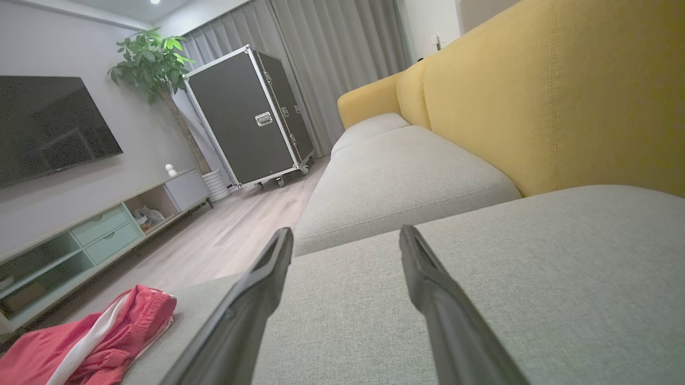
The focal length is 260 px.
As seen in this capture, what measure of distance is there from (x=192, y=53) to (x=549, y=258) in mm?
4347

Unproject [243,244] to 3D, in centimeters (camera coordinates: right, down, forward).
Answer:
(-63.5, 19.9, 168.6)

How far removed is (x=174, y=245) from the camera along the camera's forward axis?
219.5 centimetres

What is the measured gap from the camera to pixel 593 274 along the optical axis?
239 millimetres

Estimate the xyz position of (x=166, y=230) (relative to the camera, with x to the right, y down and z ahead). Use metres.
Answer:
(-1.914, 0.180, 2.825)

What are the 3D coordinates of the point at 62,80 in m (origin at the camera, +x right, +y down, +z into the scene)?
(-2.288, -1.088, 2.015)

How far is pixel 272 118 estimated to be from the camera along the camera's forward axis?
2515mm

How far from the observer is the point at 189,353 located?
0.195 feet

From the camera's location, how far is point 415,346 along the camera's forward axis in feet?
0.758

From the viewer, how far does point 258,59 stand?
7.725ft

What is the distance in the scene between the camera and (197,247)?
6.365 feet

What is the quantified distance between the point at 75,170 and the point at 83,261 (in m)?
0.841

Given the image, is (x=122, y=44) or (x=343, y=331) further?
(x=122, y=44)

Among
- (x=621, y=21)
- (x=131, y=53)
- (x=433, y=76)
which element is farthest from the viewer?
(x=131, y=53)

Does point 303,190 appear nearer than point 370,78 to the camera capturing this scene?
Yes

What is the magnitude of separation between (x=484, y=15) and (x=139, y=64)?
3131 mm

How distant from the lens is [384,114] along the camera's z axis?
2.485 m

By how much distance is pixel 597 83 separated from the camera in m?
0.417

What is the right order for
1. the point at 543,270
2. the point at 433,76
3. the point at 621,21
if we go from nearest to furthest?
1. the point at 543,270
2. the point at 621,21
3. the point at 433,76

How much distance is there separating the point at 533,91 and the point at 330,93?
3.264 meters

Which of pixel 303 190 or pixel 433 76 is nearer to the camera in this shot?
pixel 433 76

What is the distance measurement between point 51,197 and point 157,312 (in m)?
2.405

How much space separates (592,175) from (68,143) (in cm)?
304.4
